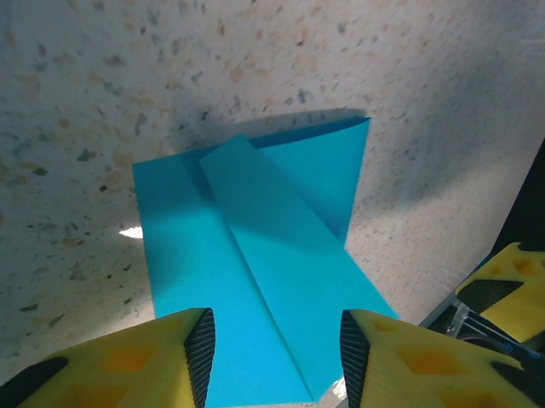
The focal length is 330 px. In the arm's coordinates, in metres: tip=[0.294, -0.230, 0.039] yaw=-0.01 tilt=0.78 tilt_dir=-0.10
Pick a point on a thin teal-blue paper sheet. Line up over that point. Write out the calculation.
Thin teal-blue paper sheet: pixel (197, 263)
Going straight down, the gripper lands at: (219, 277)
Offset right in the image ≈ -0.006 m
Offset up in the image ≈ 0.009 m
Image right, in the arm's axes = (cos(yaw), sin(yaw)) = (cos(-0.01), sin(-0.01)) = (1.000, -0.010)
Image up, in the arm's axes = (-sin(yaw), cos(yaw)) = (0.010, 1.000)
Move = offset right × image right + offset up × image up = -0.006 × (1.000, -0.010) + 0.009 × (0.010, 1.000) = (-0.006, 0.009) m
Goal = tip + move = (0.294, -0.230) + (-0.006, 0.009) = (0.288, -0.221) m
Distance to move = √((-0.006)² + 0.009²) = 0.011 m
Lined up before moving (within 0.02 m)? 0.011 < 0.02, so yes
